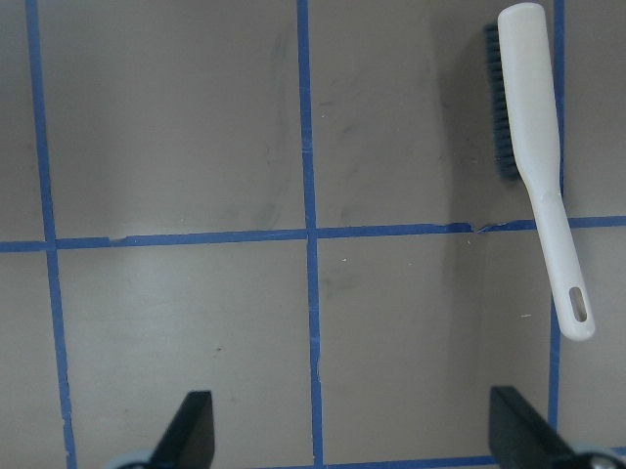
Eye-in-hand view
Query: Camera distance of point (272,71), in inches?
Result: 16.3
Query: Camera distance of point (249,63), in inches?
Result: 16.2
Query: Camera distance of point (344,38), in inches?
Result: 16.2
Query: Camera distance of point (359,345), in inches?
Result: 17.4
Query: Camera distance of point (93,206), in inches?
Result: 16.6
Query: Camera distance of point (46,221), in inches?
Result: 16.6
